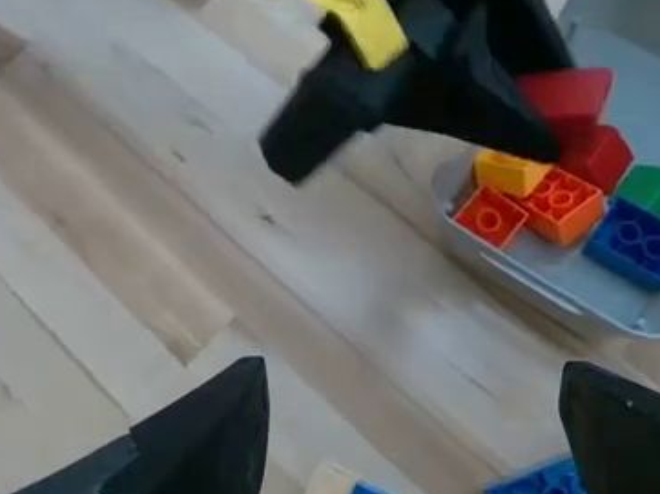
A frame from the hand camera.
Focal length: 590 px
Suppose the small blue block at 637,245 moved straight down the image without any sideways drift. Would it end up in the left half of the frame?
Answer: no
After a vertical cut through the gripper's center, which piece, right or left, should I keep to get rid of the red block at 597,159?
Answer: left
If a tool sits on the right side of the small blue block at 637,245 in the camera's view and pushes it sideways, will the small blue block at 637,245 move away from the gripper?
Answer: no
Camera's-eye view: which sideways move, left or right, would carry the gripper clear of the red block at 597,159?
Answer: left
